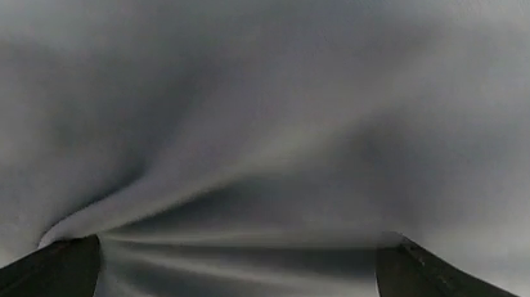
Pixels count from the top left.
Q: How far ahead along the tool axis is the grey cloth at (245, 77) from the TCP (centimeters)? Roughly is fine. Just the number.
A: 1
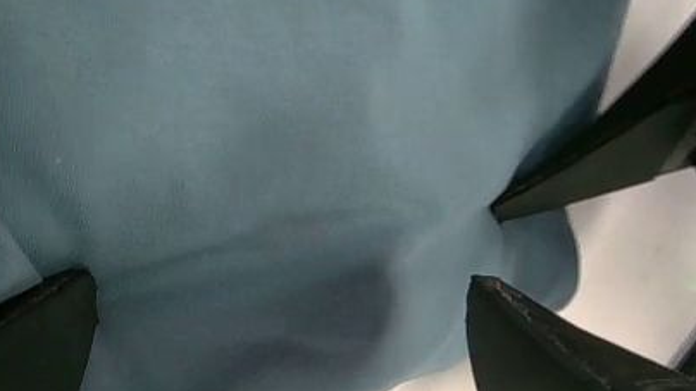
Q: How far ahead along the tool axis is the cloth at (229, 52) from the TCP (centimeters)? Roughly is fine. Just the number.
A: 4
